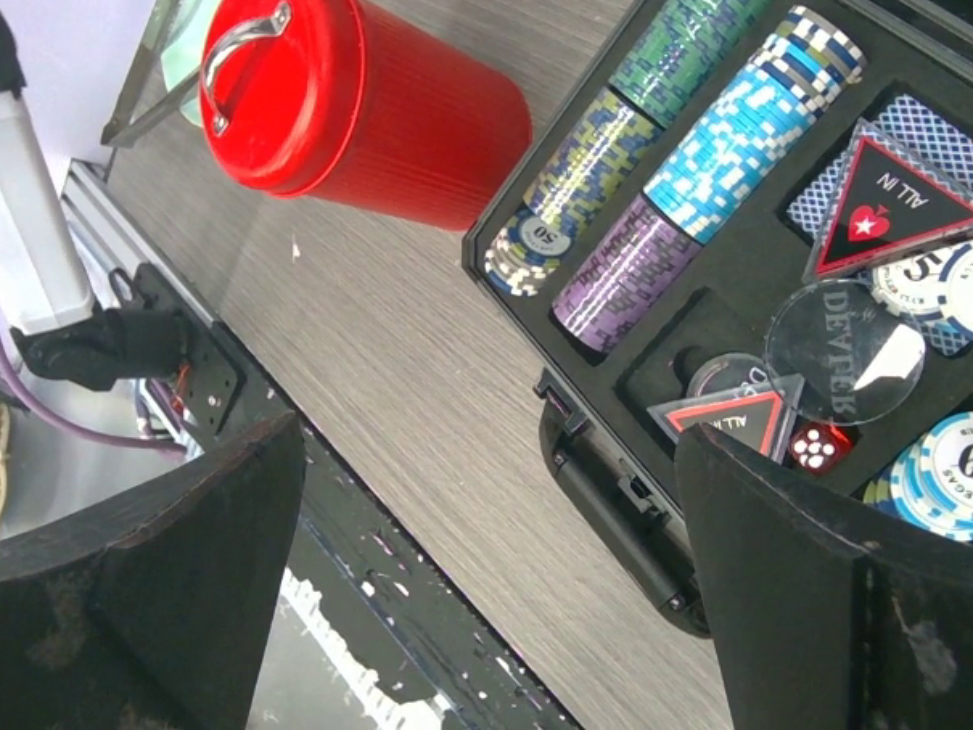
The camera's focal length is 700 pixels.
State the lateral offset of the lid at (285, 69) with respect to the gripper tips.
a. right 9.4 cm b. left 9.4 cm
b
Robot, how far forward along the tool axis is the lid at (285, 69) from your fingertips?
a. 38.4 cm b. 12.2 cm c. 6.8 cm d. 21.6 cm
d
